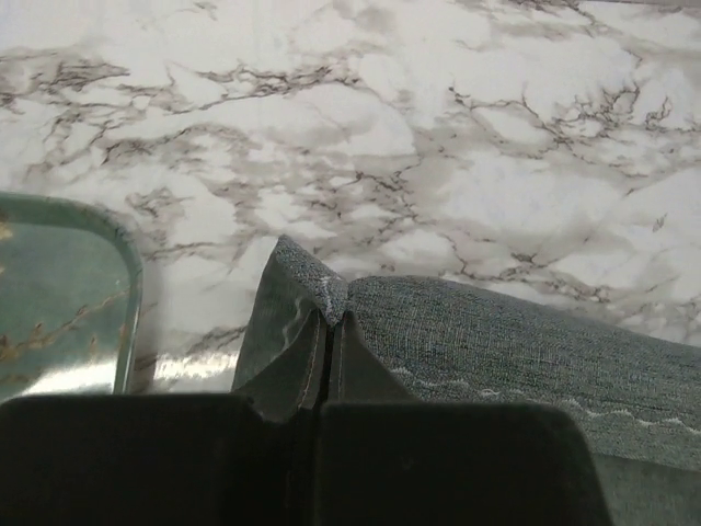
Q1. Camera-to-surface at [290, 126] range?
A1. 266 millimeters

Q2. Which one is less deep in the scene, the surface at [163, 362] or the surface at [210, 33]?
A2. The surface at [163, 362]

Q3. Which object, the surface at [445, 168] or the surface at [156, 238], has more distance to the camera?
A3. The surface at [445, 168]

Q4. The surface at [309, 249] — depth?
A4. 253 millimeters

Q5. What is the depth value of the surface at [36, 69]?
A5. 250 millimeters

